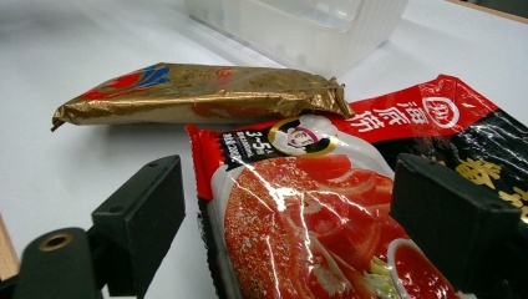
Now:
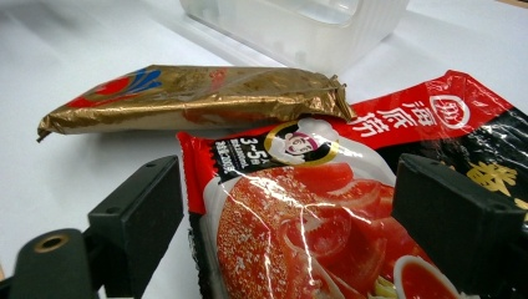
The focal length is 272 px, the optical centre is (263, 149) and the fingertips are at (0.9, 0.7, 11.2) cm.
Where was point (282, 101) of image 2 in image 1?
[286, 98]
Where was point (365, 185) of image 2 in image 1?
[362, 174]
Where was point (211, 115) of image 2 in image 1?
[218, 109]
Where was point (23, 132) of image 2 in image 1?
[34, 124]
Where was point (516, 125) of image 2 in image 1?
[501, 125]
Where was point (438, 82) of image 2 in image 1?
[431, 85]
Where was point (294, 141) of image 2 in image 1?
[296, 135]
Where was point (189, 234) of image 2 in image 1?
[198, 217]
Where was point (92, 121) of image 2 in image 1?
[105, 112]
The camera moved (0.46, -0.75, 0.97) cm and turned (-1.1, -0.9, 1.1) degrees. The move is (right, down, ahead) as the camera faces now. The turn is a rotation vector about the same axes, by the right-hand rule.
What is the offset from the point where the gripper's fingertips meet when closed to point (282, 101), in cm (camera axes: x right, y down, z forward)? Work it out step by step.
In image 1: (286, 98)
Lens distortion: small
Without the rotation = (286, 98) rotated by (1.1, 0.9, -1.1) degrees = (289, 92)
Parallax in y = 92 - 101 = -9 px, too small to triangulate
Estimated depth ≈ 15.0 cm
Right of the camera = (x - centre x) * depth / focal length = (282 - 263) * 15.0 / 272 = 1.0 cm
Down from the camera = (y - centre y) * depth / focal length = (101 - 149) * 15.0 / 272 = -2.6 cm
From the fingertips = (right, down, depth) - fingertips = (1.0, -2.6, 15.0) - (0.9, 0.7, 11.2) = (0.1, -3.3, 3.8) cm
Would the fingertips close on that exact spot? no
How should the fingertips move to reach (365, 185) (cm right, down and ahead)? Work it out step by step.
In image 1: (362, 174)
Lens distortion: small
Without the rotation = (362, 174) rotated by (1.1, 0.9, -1.1) degrees = (367, 167)
Parallax in y = 167 - 185 = -18 px
Pixels from centre = 167 - 149 = 18 px
Depth = (focal length * move down - pixels from centre * move ahead) / parallax = (272 * (-0.75) - 18 * 0.97) / (-18) = (-204 - 17.46) / (-18) = -221.46 / (-18) = 12.3 cm
Right of the camera = (x - centre x) * depth / focal length = (365 - 263) * 12.3 / 272 = 4.6 cm
Down from the camera = (y - centre y) * depth / focal length = (185 - 149) * 12.3 / 272 = 1.6 cm
From the fingertips = (right, down, depth) - fingertips = (4.6, 1.6, 12.3) - (0.9, 0.7, 11.2) = (3.7, 0.9, 1.1) cm
Would the fingertips close on that exact spot? maybe
